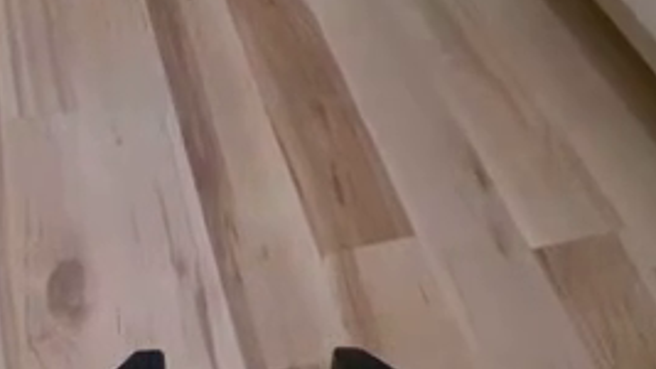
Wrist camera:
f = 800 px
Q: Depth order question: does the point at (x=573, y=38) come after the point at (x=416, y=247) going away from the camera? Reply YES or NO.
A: YES
